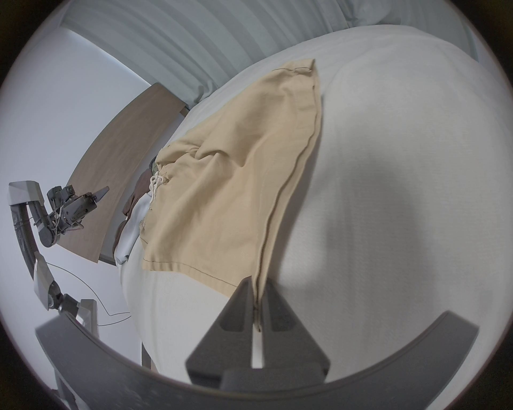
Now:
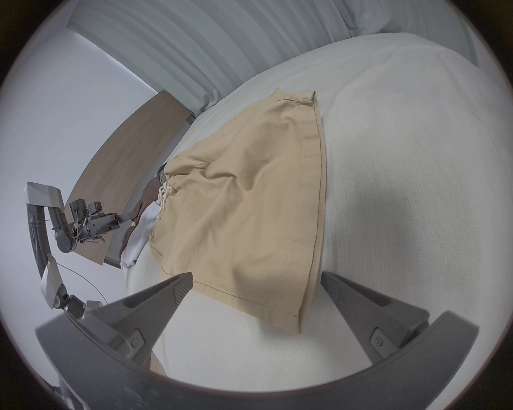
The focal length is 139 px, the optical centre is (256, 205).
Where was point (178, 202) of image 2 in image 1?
[168, 190]
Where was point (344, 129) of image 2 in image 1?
[347, 100]
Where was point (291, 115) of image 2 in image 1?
[288, 85]
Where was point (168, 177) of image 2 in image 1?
[160, 166]
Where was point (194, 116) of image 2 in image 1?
[188, 108]
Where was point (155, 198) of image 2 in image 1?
[147, 190]
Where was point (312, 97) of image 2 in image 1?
[311, 66]
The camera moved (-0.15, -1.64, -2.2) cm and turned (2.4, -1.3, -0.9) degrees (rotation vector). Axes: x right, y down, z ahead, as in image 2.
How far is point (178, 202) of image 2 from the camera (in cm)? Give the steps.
Match in image 1: (168, 190)
Lens distortion: too large to triangulate
Depth ~ 31.7 cm
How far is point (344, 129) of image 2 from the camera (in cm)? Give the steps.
Match in image 1: (347, 100)
Lens distortion: too large to triangulate
Depth ~ 13.0 cm
